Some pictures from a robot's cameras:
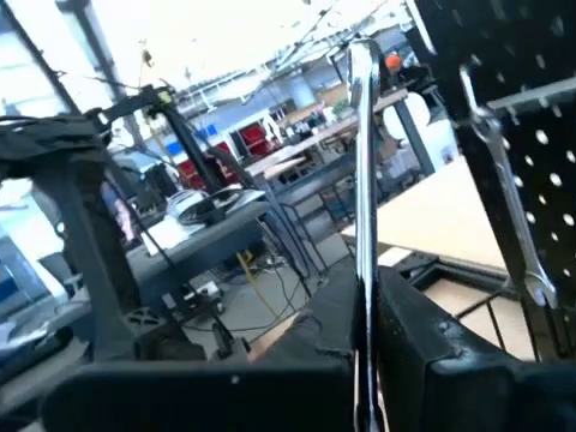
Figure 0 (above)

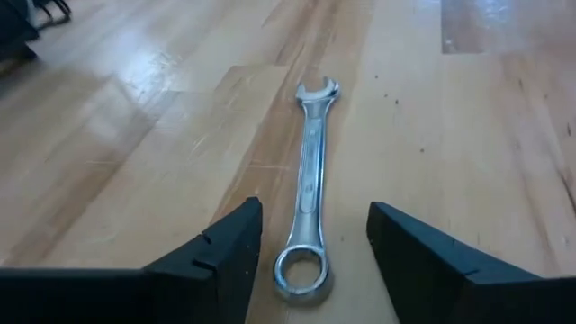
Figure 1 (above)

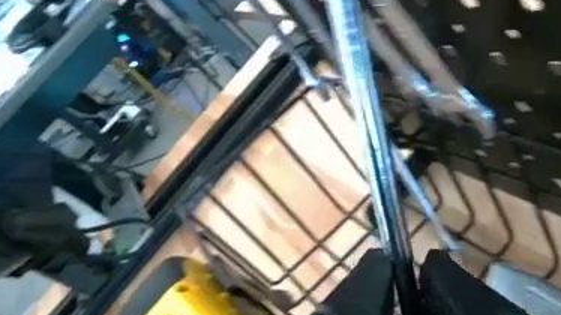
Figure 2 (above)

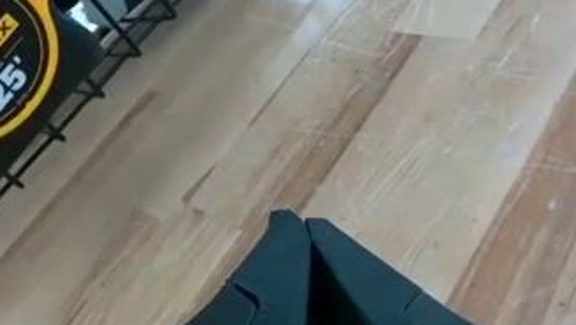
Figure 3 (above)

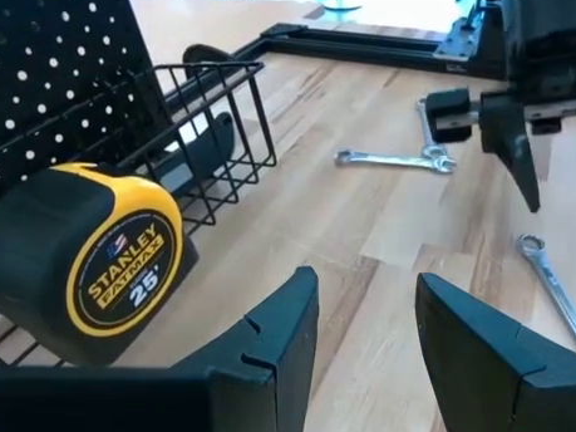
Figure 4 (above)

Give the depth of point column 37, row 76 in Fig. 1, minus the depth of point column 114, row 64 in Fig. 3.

-0.5 feet

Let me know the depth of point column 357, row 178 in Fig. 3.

About 0.8 feet

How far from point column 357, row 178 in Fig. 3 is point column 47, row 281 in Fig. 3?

About 0.5 feet

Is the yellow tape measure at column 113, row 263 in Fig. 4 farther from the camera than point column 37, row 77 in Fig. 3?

No

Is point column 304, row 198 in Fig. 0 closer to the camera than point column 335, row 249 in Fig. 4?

No

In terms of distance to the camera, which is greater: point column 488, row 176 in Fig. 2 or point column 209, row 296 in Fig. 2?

Point column 488, row 176 in Fig. 2

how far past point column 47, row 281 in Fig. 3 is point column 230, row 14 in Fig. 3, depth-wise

About 0.3 feet

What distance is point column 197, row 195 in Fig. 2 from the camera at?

About 1.9 feet

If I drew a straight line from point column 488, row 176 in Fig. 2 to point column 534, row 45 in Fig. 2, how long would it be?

About 0.5 feet

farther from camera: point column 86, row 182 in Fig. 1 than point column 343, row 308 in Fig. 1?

Yes

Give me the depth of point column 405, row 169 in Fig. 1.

About 0.4 feet

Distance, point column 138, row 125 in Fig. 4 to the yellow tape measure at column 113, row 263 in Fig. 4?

About 0.8 feet

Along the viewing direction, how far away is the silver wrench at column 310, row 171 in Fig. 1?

About 0.4 feet

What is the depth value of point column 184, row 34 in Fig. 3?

About 1.2 feet

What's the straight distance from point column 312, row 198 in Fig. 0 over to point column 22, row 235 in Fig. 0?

About 8.6 feet

